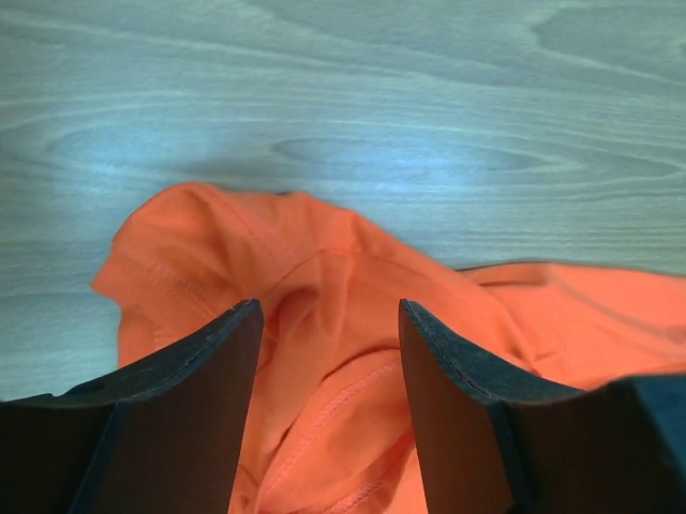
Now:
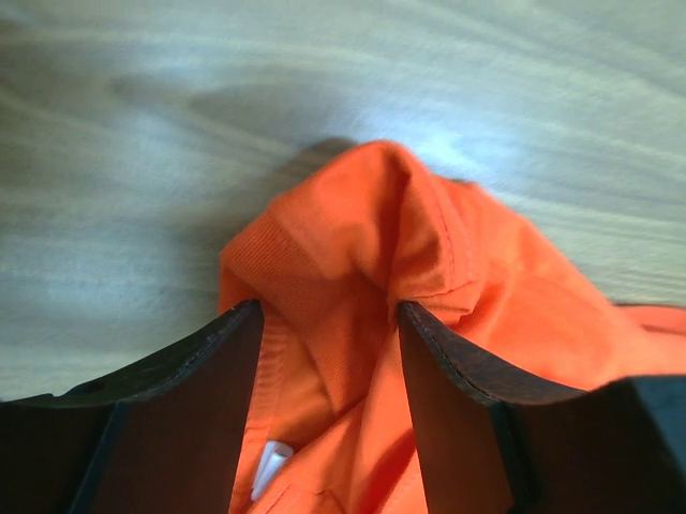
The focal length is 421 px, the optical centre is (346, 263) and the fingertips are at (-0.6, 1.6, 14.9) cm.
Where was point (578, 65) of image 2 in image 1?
[368, 72]
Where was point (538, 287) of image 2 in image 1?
[373, 264]
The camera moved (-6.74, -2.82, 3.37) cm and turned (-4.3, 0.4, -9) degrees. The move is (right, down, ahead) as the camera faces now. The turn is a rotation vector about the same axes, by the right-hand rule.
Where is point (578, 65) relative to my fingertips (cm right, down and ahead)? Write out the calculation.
Same point in image 1: (368, 72)
Lens distortion: small
Without the rotation = (368, 72) rotated by (4.3, -0.4, 9) degrees = (399, 39)
Shift in x = 399 - 578 = -179 px
Pixels from centre = 399 - 346 = 53 px
Depth = (focal length × move right - pixels from centre × move ahead) / shift = (421 × (-6.74) - 53 × 3.37) / (-179) = (-2837.54 - 178.61) / (-179) = -3016.15 / (-179) = 16.9 cm
Right of the camera ≈ 9.5 cm
Down from the camera ≈ -8.1 cm
From the fingertips = (right, down, depth) - fingertips = (9.5, -8.1, 16.9) - (-0.6, 1.6, 14.9) = (10.1, -9.7, 2.0) cm
Would closing now pinch that exact spot? no
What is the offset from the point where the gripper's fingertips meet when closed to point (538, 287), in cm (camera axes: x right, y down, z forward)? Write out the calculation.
Same point in image 1: (373, 264)
Lens distortion: small
Without the rotation = (373, 264) rotated by (4.3, -0.4, 9) degrees = (372, 236)
Shift in x = 372 - 538 = -166 px
Pixels from centre = 372 - 346 = 26 px
Depth = (focal length × move right - pixels from centre × move ahead) / shift = (421 × (-6.74) - 26 × 3.37) / (-166) = (-2837.54 - 87.62) / (-166) = -2925.16 / (-166) = 17.6 cm
Right of the camera = (x - centre x) × depth / focal length = (538 - 346) × 17.6 / 421 = 8.0 cm
Down from the camera = (y - centre y) × depth / focal length = (287 - 263) × 17.6 / 421 = 1.0 cm
From the fingertips = (right, down, depth) - fingertips = (8.0, 1.0, 17.6) - (-0.6, 1.6, 14.9) = (8.6, -0.6, 2.7) cm
Would closing now pinch that exact spot? no
